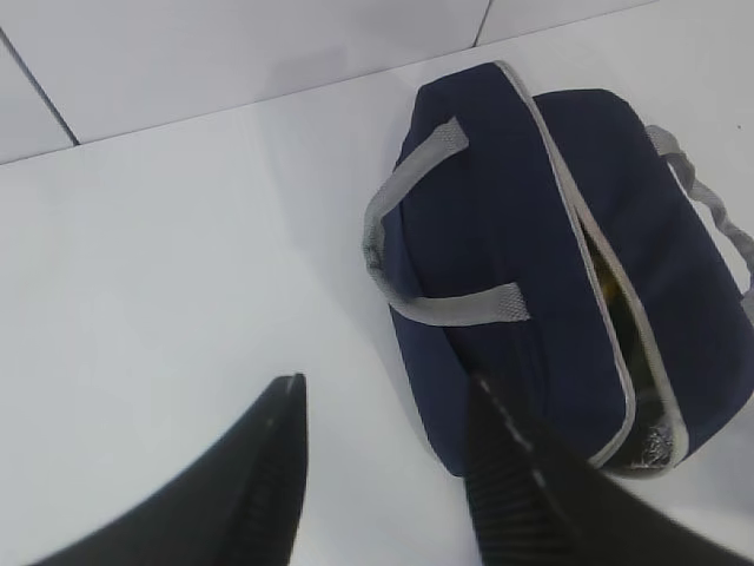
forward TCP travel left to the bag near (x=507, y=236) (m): 0.160
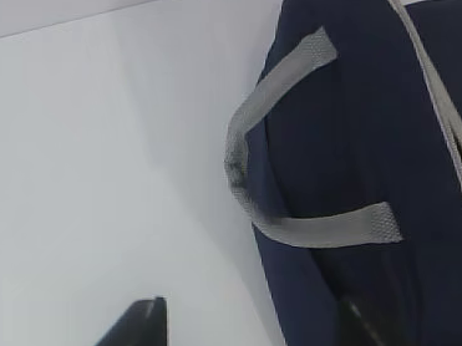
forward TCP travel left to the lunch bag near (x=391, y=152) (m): 0.154
